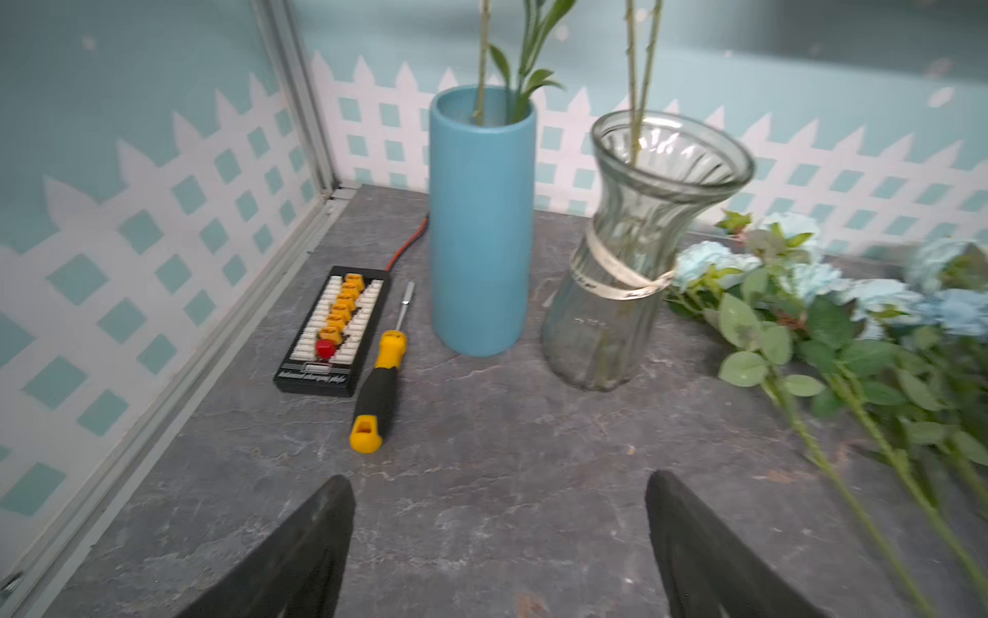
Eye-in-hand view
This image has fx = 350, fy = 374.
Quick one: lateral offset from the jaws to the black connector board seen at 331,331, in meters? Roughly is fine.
left by 0.16 meters
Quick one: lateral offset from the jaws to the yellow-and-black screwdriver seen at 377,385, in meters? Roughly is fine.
left by 0.10 meters
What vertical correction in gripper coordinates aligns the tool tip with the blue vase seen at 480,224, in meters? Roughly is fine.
up by 0.02 meters
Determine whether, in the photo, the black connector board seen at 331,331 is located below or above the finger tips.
above
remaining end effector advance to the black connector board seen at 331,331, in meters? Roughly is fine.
roughly 0.22 meters
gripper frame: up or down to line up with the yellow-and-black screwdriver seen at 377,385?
down
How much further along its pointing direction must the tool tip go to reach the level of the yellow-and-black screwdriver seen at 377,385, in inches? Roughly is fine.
roughly 7 inches
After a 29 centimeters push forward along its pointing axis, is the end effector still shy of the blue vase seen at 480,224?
no
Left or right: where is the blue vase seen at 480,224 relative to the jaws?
left
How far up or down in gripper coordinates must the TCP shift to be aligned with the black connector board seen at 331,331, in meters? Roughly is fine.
down by 0.09 meters
